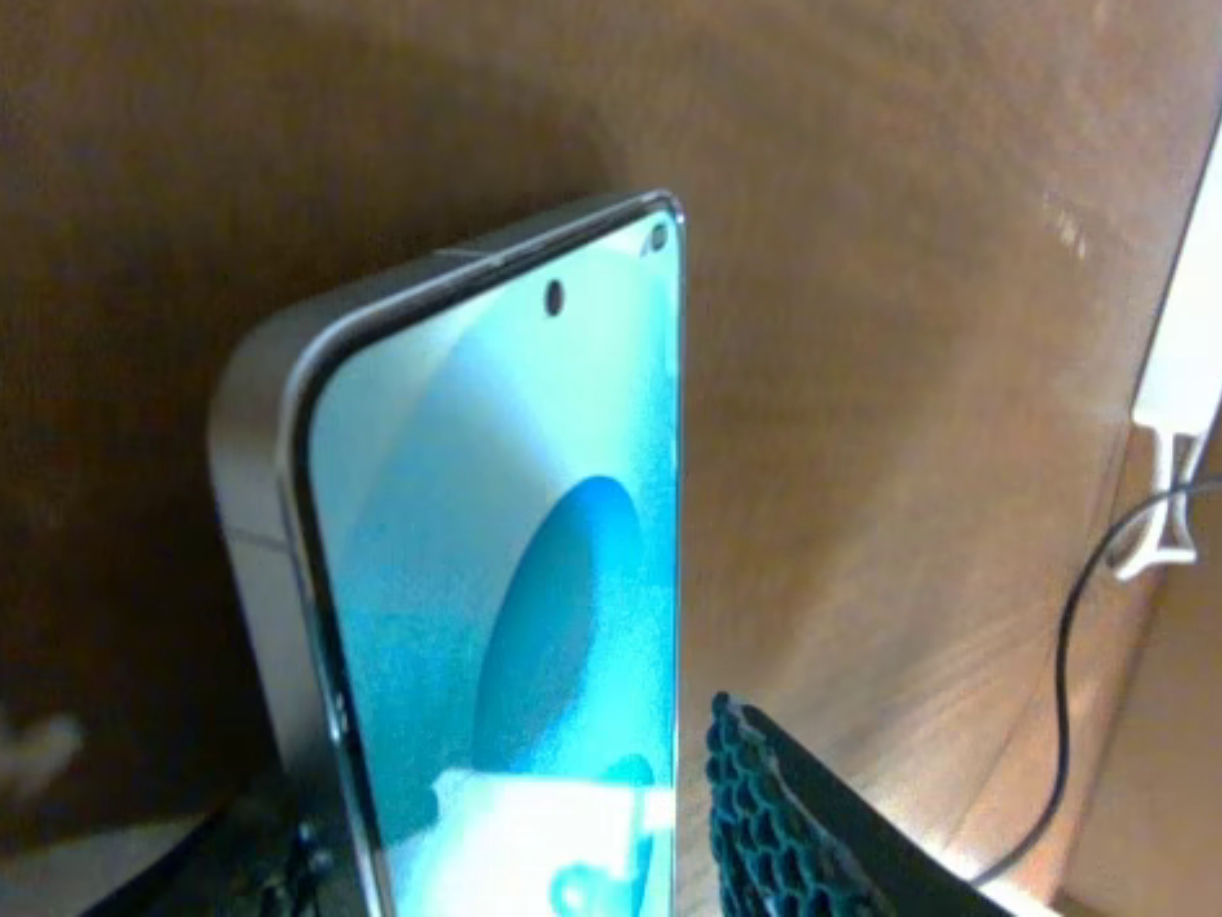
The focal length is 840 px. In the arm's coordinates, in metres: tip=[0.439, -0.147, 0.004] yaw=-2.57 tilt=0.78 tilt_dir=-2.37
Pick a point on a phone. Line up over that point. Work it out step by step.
Phone: pixel (446, 426)
Where the gripper would land: (526, 740)
Gap right in the picture: about -0.012 m
Gap up in the picture: about 0.040 m
Picture right, in the arm's axes = (cos(yaw), sin(yaw)) = (cos(-2.57), sin(-2.57)) = (-0.841, -0.541)
Picture up, in the arm's axes = (-sin(yaw), cos(yaw)) = (0.541, -0.841)
Move = gap right * picture right + gap up * picture up = -0.012 * (-0.841, -0.541) + 0.040 * (0.541, -0.841) = (0.032, -0.027) m
Target = tip + move = (0.439, -0.147) + (0.032, -0.027) = (0.471, -0.174) m
Distance to move = sqrt(0.032^2 + (-0.027)^2) = 0.042 m
Already lined up (within 0.02 m)? 0.042 >= 0.02, so no
